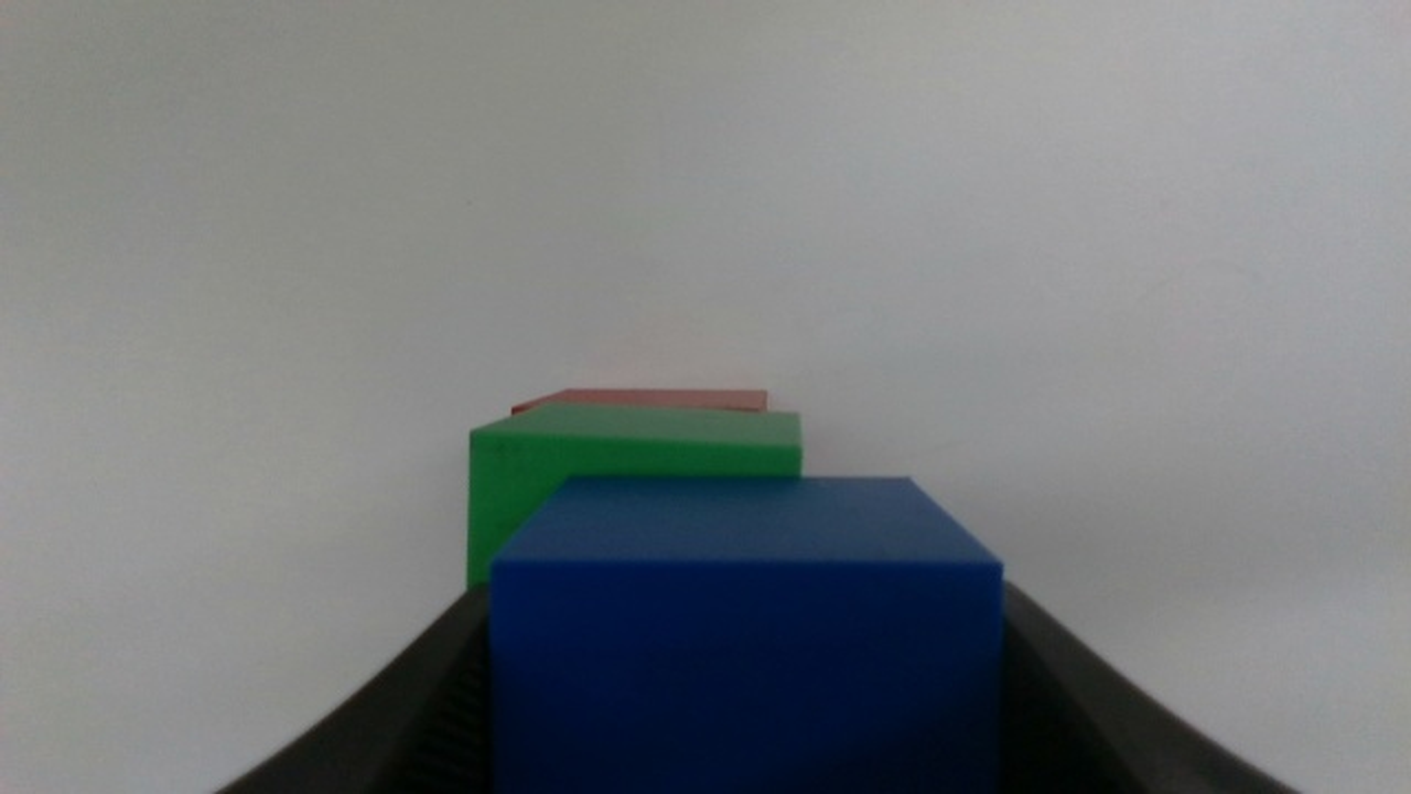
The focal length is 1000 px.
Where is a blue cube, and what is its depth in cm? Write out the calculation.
Pixel: (746, 620)
Opposite edges: (490, 636), (999, 636)
Size in pixels = 999 − 490 = 509 px
True size ≈ 5.5 cm
Depth = focal length × true size ÷ size in pixels = 1000 × 5.5 ÷ 509 = 10.8 cm
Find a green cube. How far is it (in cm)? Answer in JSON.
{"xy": [556, 442], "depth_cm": 15.1}
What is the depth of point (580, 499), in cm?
13.6
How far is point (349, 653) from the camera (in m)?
0.25
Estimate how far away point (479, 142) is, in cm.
24.0
